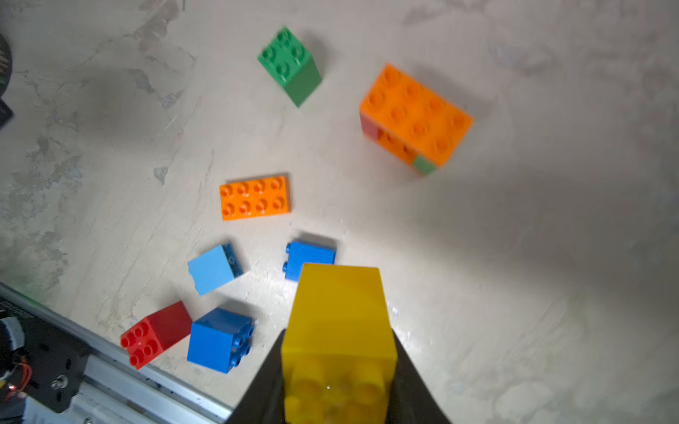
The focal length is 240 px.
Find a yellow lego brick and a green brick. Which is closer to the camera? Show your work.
Yellow lego brick: at (338, 352), depth ≈ 7.1 cm
Green brick: at (286, 59), depth ≈ 18.8 cm
Comparison: 7.1 < 18.8
Answer: yellow lego brick
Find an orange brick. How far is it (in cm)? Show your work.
Position in the image: (255, 198)
Endpoints: (221, 202), (288, 193)
Size in the image = √((288 - 221)² + (202 - 193)²) = 68 px
Physical size ≈ 6.5 cm
Depth = focal length · physical size / size in the image = 240 · 6.5 / 68 = 22.9 cm
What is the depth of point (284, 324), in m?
0.224
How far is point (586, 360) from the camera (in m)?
0.190
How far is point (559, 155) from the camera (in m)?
0.193
